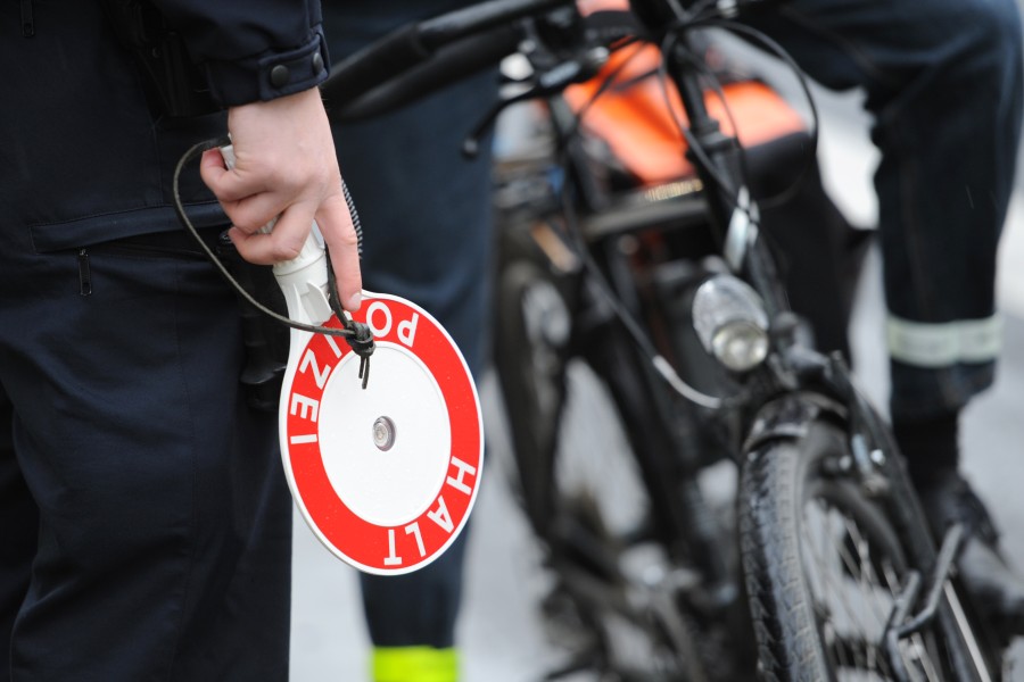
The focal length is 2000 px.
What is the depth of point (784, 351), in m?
1.35
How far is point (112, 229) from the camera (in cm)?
108.1
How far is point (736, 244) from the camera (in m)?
1.37
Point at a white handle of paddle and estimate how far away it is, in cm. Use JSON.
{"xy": [298, 269], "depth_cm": 109.9}
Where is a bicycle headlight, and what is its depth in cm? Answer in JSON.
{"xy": [731, 323], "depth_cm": 135.1}
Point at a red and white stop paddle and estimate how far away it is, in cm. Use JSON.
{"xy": [379, 427], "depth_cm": 113.5}
